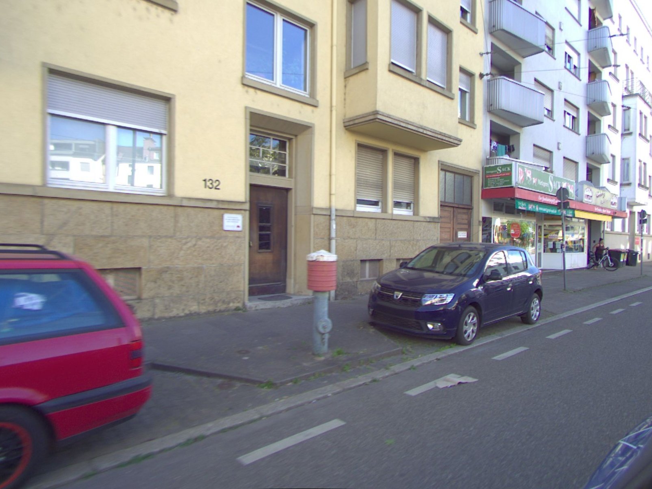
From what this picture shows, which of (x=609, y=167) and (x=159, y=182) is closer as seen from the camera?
(x=159, y=182)

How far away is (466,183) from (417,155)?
3.13 meters

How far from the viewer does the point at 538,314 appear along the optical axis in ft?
26.5

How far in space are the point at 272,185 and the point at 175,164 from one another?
254 centimetres

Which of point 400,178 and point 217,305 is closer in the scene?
point 217,305

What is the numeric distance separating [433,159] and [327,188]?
4535 millimetres

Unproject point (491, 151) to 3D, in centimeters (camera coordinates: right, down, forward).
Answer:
(689, -373, 1722)

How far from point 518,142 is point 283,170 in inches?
452

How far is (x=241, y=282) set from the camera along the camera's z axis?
25.6ft

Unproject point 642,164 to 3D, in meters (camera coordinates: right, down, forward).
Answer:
(20.52, -5.01, 27.26)

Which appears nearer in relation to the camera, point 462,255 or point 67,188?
point 67,188

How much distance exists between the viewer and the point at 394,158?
36.9ft

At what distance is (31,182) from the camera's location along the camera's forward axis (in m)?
5.47

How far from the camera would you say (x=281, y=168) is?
380 inches

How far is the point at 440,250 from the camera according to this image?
7550 mm

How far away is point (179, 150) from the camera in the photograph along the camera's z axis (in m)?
6.90

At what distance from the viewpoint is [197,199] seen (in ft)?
23.2

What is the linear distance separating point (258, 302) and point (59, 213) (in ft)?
12.1

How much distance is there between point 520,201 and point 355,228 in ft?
23.2

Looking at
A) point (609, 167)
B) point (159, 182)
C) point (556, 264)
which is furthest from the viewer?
point (609, 167)

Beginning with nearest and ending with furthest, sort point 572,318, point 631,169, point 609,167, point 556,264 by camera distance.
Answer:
point 572,318
point 556,264
point 609,167
point 631,169

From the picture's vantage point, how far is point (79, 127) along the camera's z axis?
6077 mm

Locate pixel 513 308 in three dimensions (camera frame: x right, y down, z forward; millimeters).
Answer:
(3274, 1075, 7279)
